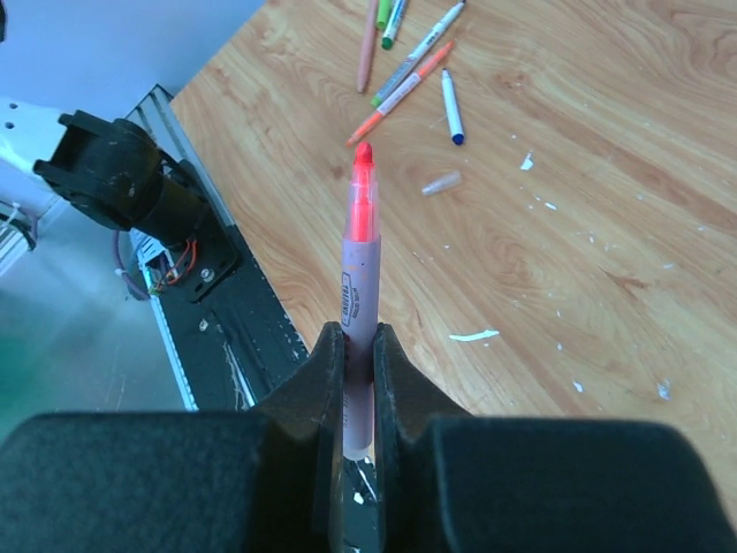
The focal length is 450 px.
Which sits further from the lens, the point at (259,210) or the point at (69,111)? Return JSON. Answer: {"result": "point at (69,111)"}
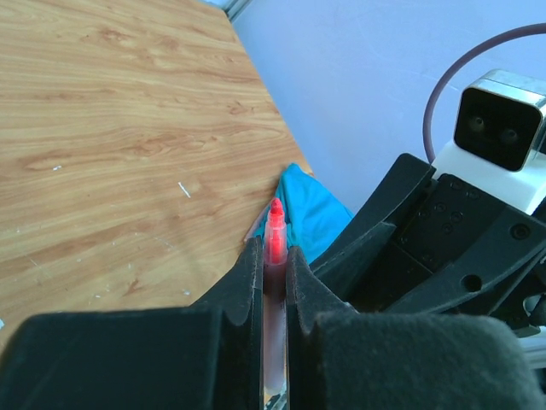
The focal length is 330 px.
Which sits further from the lens, the point at (472,102) or the point at (455,35)? Return JSON. Answer: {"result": "point at (455,35)"}
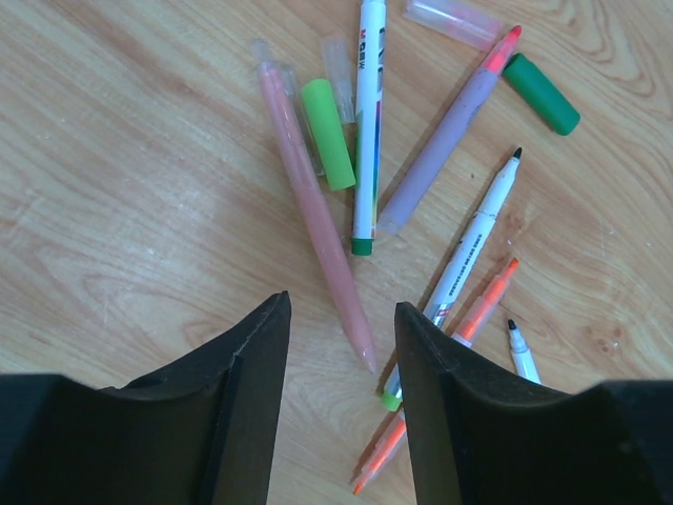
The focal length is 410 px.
Which sits further from the lens, the point at (381,74) or the point at (592,282)? Return JSON. Answer: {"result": "point at (592,282)"}
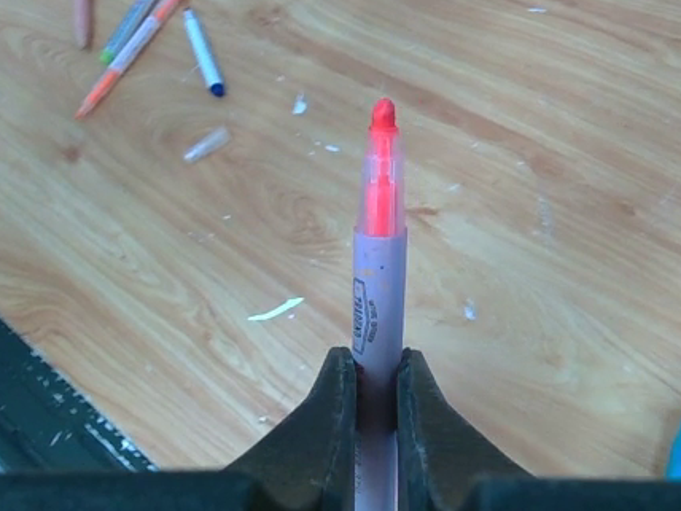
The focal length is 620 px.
Which sits further from the lens, the point at (669,398) or the point at (107,320)? Return JSON. Answer: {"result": "point at (107,320)"}
